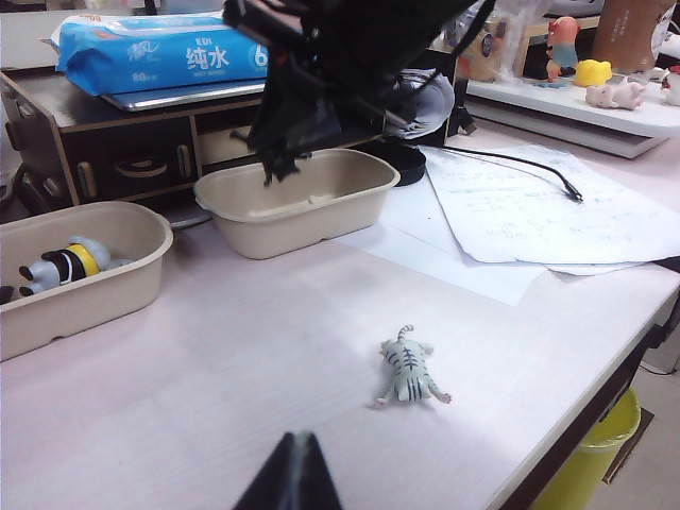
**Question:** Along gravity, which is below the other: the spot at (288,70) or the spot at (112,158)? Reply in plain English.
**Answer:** The spot at (112,158) is lower.

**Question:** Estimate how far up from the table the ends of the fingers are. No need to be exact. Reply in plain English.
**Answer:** The drop is 14 cm.

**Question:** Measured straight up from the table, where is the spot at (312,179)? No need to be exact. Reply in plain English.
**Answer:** It's 2 cm up.

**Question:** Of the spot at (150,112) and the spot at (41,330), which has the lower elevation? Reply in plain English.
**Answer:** It's the spot at (41,330).

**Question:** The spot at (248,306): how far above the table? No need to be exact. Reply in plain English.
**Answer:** It's 0 cm up.

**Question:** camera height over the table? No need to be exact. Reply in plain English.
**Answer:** The camera is at 23 cm.

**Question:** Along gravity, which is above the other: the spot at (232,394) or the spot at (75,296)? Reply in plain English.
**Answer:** The spot at (75,296) is higher.

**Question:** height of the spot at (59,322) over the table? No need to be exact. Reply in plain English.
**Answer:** It's 2 cm up.

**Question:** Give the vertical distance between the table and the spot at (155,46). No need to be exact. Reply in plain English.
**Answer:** Its height is 15 cm.

